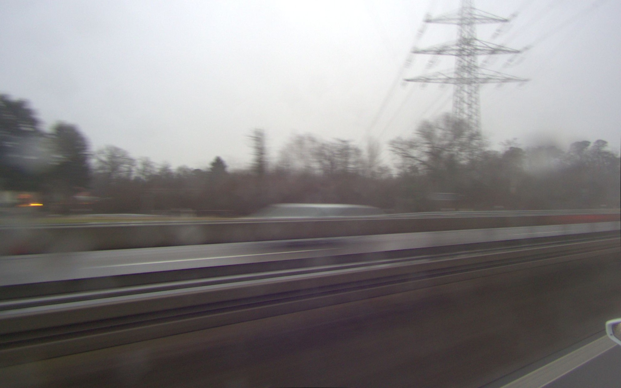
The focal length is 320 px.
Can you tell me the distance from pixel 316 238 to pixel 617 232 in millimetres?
9438

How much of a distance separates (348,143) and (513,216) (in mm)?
50059

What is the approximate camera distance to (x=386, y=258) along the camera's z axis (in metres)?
4.40

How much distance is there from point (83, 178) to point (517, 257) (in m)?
83.2

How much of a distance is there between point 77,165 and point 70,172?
1.97m

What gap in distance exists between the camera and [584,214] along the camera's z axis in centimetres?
666

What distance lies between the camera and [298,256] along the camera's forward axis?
12.8 ft

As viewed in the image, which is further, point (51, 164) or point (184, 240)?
point (51, 164)

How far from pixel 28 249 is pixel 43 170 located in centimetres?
7302

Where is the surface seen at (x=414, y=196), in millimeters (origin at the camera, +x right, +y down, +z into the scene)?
(14673, 23, 46140)

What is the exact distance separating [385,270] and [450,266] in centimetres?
124

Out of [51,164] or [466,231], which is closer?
[466,231]

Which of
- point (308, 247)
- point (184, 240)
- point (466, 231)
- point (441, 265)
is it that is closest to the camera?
point (184, 240)

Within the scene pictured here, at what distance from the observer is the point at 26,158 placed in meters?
56.6

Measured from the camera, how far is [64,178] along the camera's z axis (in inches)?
2634

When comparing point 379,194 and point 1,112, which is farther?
point 1,112

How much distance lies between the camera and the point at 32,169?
187ft

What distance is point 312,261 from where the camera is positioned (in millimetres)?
4022

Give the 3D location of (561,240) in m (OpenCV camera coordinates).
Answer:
(5.35, 0.91, 6.87)

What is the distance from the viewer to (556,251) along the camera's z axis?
5.73 meters

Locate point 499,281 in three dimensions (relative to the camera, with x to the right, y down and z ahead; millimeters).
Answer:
(3390, 1489, 5778)

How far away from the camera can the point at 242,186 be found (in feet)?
155

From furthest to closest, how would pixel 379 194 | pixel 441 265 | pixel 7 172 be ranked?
pixel 7 172 → pixel 379 194 → pixel 441 265
